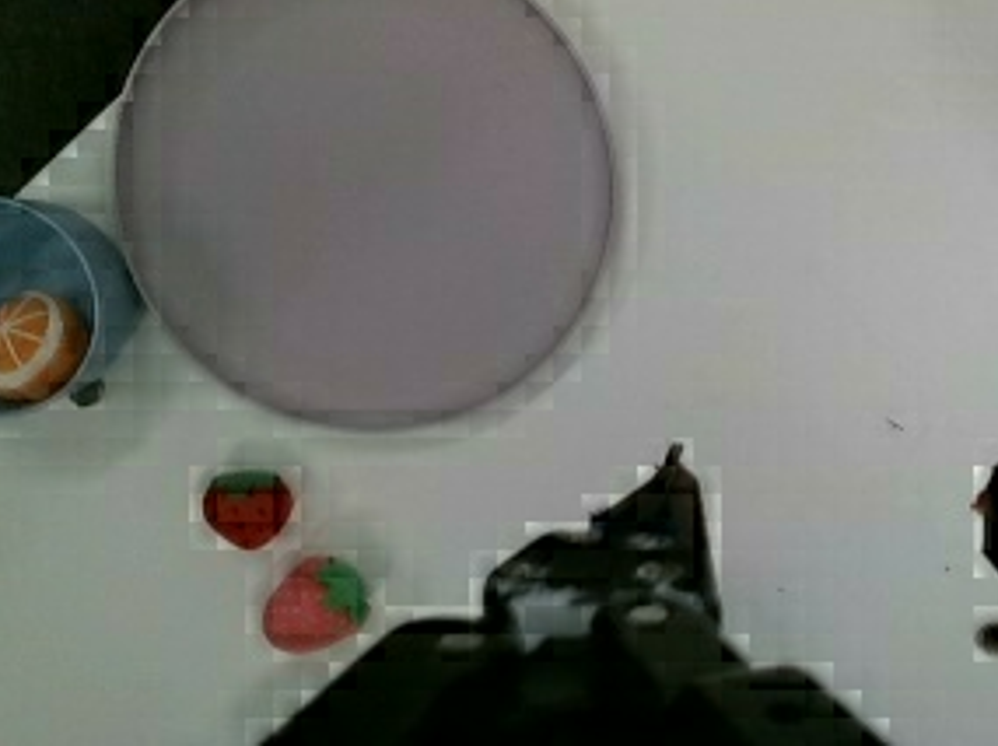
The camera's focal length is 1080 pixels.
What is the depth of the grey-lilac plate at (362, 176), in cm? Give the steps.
True size ≈ 24.6 cm
Edge pixels: (117, 178), (611, 178)
Apparent size = 611 - 117 = 494 px
Distance from the camera = focal length × true size / apparent size = 1080 × 24.6 / 494 = 53.8 cm
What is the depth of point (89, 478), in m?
0.550
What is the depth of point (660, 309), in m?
0.563
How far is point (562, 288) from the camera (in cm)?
55.8
